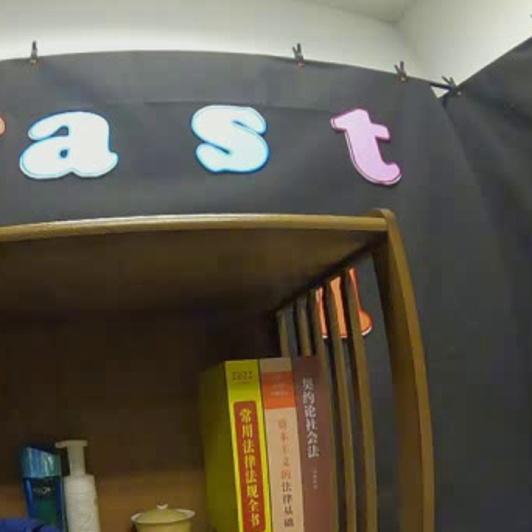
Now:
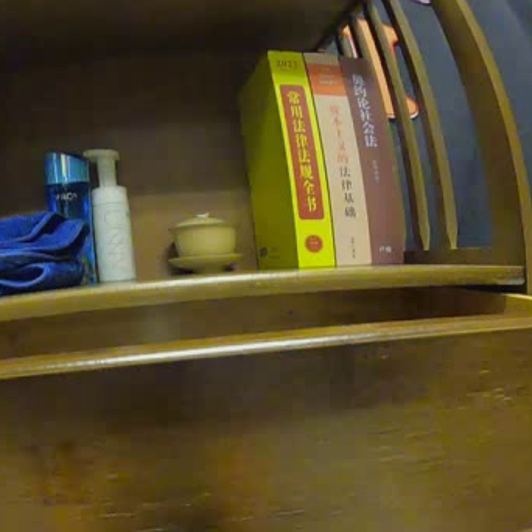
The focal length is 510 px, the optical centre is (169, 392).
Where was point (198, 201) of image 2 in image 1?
[158, 483]
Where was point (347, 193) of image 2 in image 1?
[287, 506]
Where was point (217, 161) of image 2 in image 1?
[176, 434]
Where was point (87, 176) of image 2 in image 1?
[59, 467]
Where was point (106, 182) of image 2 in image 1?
[76, 472]
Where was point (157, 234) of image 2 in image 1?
[122, 516]
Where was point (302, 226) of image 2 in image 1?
out of view
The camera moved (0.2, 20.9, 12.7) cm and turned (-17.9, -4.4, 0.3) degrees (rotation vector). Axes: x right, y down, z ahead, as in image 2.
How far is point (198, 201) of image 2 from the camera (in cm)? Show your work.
In image 1: (158, 483)
Lens distortion: too large to triangulate
Depth by eye ≈ 65.2 cm
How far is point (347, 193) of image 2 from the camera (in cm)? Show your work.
In image 1: (287, 506)
Lens distortion: too large to triangulate
Depth by eye ≈ 48.1 cm
